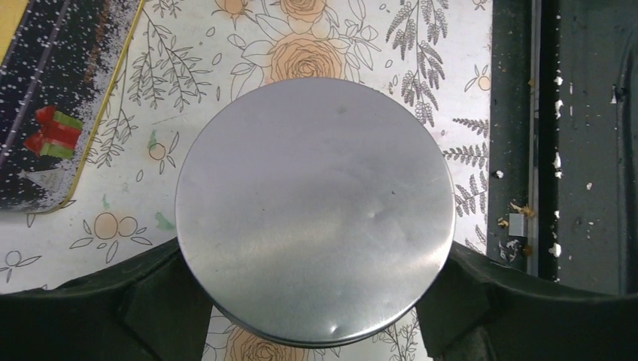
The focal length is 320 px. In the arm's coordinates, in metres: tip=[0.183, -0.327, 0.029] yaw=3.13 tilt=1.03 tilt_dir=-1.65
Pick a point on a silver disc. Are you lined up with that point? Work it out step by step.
Silver disc: pixel (315, 202)
Spot straight below the gripper: (315, 224)
Error right in the image ~ -0.006 m
Error up in the image ~ 0.005 m
Image right, in the arm's axes = (cos(yaw), sin(yaw)) = (cos(3.13), sin(3.13)) = (-1.000, 0.012)
Image up, in the arm's axes = (-sin(yaw), cos(yaw)) = (-0.012, -1.000)
Move = error right * image right + error up * image up = -0.006 * (-1.000, 0.012) + 0.005 * (-0.012, -1.000) = (0.006, -0.005) m
Goal = tip + move = (0.183, -0.327) + (0.006, -0.005) = (0.189, -0.332) m
Length of the move = sqrt(0.006**2 + (-0.005)**2) = 0.008 m
Lined up (within 0.02 m)? 0.008 < 0.02, so yes
